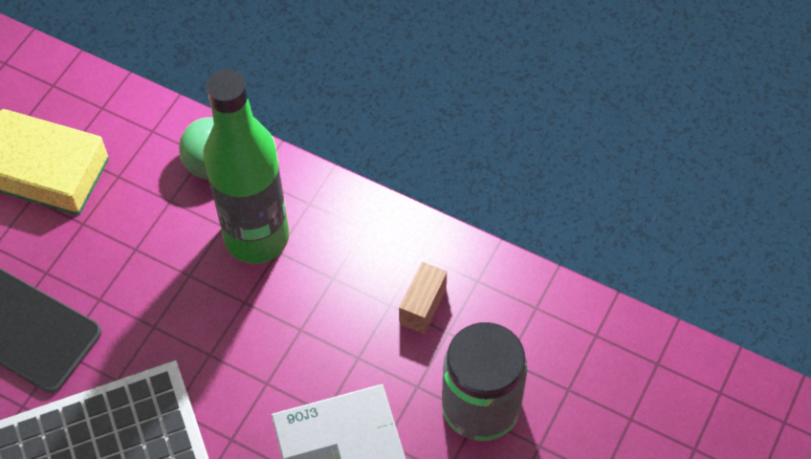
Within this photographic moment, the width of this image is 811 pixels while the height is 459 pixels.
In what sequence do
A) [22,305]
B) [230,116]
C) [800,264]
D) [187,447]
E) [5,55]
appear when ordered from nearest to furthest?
[230,116] → [187,447] → [22,305] → [5,55] → [800,264]

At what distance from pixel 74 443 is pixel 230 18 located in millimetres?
1365

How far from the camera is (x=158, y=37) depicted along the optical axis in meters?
2.366

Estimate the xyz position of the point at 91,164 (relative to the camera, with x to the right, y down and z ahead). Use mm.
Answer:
(-287, -59, 1255)

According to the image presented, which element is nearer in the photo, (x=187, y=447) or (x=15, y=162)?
(x=187, y=447)

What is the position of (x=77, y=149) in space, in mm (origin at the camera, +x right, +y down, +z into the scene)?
(-299, -73, 1254)

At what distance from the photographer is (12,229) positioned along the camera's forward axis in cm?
125.6

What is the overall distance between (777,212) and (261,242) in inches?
47.65

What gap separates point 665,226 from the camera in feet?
7.120

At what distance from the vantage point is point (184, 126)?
1312mm

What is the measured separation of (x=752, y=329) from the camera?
2.079 metres

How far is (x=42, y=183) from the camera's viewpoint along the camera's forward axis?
4.057ft

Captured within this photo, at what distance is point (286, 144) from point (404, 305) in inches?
8.69

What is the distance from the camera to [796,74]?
231.6 centimetres

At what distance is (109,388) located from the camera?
116.1 cm

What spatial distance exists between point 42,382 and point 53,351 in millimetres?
30

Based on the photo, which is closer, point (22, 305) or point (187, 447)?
point (187, 447)
